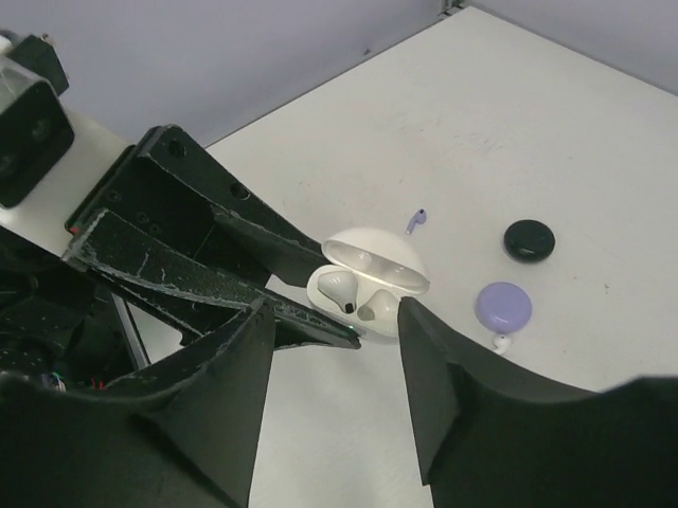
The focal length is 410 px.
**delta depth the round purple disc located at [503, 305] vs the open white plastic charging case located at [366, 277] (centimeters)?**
approximately 21.1 centimetres

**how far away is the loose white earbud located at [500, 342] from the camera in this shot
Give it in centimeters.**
approximately 37.6 centimetres

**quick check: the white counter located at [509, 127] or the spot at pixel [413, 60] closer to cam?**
the white counter located at [509, 127]

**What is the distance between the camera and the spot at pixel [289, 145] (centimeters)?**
approximately 57.7 centimetres

